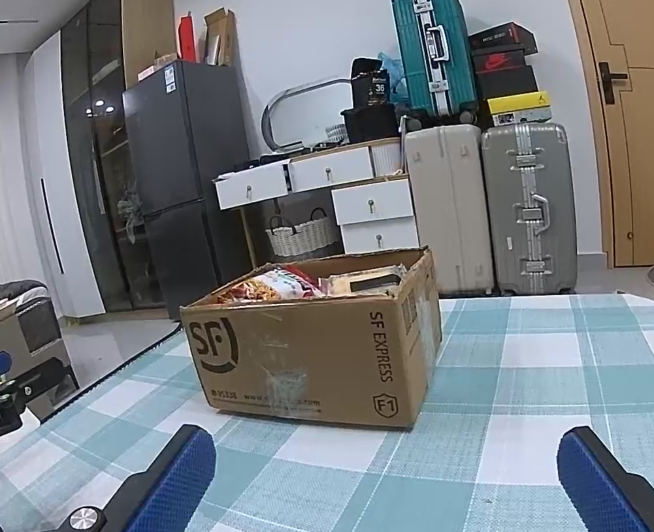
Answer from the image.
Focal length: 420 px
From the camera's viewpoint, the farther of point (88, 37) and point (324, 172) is point (88, 37).
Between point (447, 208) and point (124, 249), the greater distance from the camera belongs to point (124, 249).
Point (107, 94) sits 2.46m from the camera.
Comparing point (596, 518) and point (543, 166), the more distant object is point (543, 166).
